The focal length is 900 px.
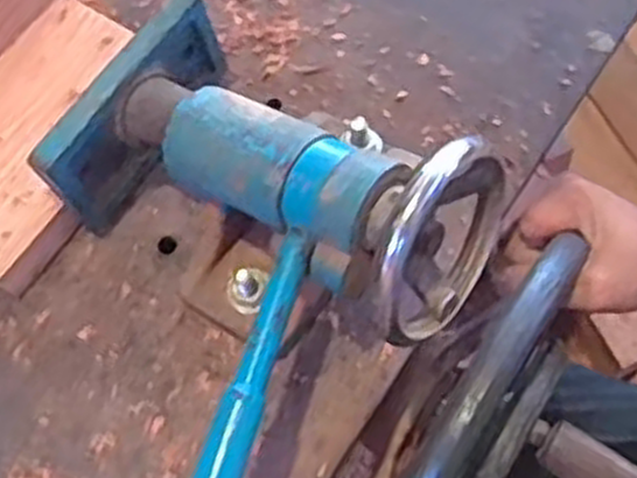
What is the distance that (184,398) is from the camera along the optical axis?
48.0cm

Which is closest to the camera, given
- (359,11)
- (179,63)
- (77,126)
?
(77,126)

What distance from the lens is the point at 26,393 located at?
48.7 centimetres

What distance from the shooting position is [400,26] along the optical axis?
547 millimetres

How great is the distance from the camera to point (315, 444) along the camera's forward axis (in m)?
0.46

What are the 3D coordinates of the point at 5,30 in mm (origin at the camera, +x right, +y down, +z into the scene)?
(-177, -118, 516)

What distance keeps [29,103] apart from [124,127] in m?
0.08

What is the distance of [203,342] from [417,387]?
133 mm

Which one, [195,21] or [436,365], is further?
[436,365]

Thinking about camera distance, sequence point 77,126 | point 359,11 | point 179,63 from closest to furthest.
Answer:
point 77,126, point 179,63, point 359,11

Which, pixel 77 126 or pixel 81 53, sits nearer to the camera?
pixel 77 126

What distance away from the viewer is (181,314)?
0.49 m

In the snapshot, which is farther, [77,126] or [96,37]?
[96,37]

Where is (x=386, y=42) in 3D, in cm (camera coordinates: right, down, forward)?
(4.2, -12.0, 54.4)

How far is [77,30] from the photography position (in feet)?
1.76

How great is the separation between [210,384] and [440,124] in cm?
19.3

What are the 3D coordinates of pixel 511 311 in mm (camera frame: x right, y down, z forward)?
(99, 37, 462)

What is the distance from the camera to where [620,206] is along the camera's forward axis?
20.71 inches

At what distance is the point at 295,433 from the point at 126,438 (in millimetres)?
87

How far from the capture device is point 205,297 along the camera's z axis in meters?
0.48

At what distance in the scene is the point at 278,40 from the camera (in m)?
0.55

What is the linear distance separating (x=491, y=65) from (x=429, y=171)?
180 millimetres
